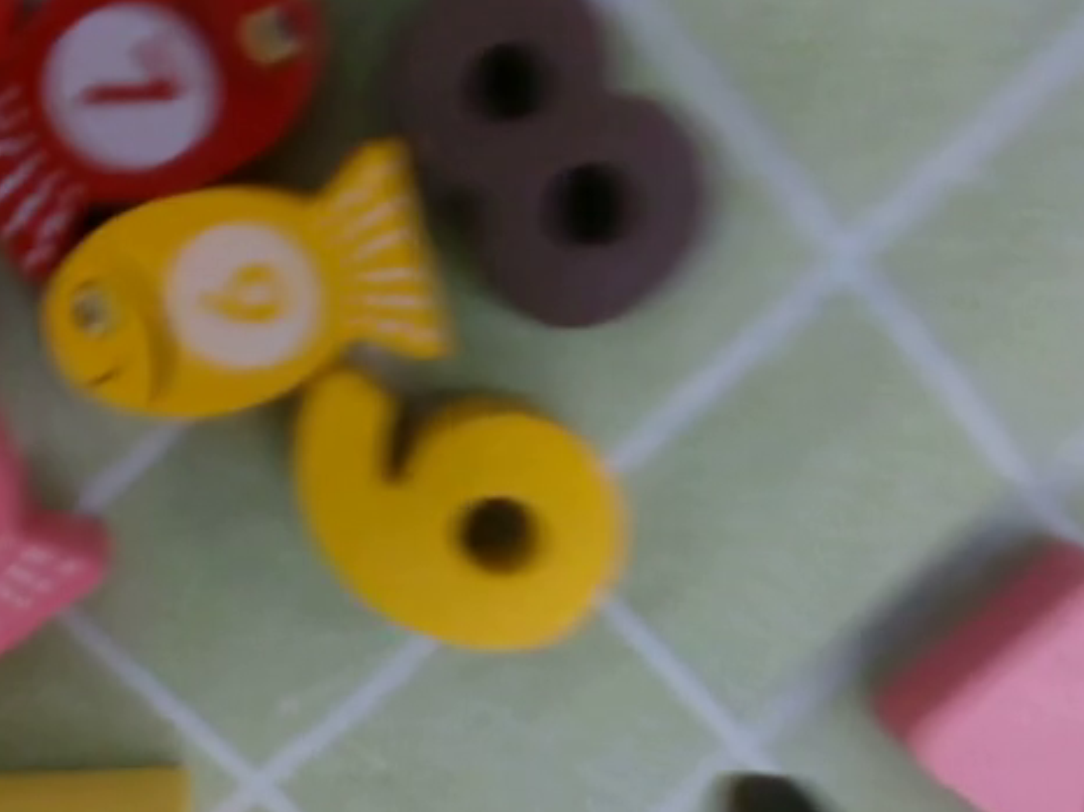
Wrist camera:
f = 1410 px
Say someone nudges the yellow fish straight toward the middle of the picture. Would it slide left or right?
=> right
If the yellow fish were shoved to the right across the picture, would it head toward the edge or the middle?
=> the middle
